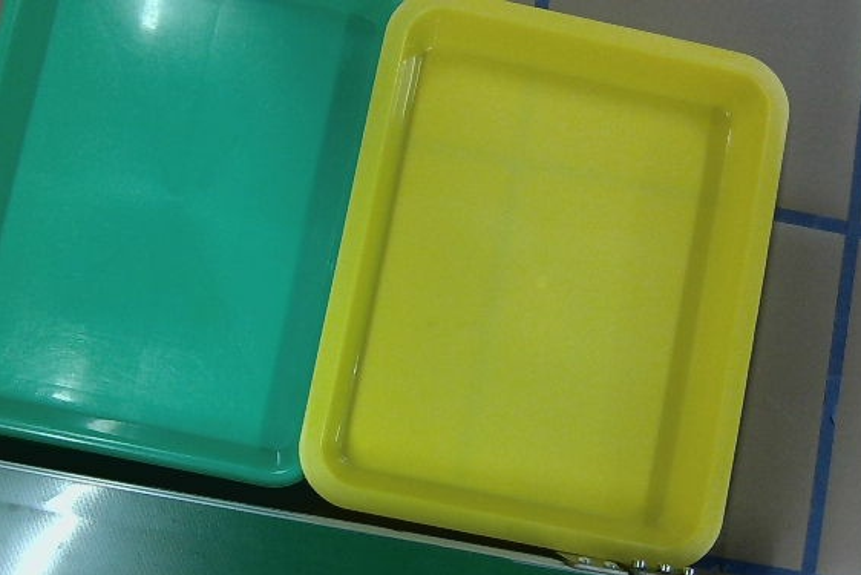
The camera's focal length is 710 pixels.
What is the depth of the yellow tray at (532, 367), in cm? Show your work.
Actual span ≈ 25.9 cm
Opposite edges: (343, 238), (755, 320)
Span in the image = √((755 − 343)² + (320 − 238)²) = 420 px
Distance from the camera = focal length × actual span / span in the image = 710 × 25.9 / 420 = 43.8 cm
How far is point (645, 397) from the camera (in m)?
0.46
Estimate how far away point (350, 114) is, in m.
0.47
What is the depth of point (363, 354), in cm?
45.7
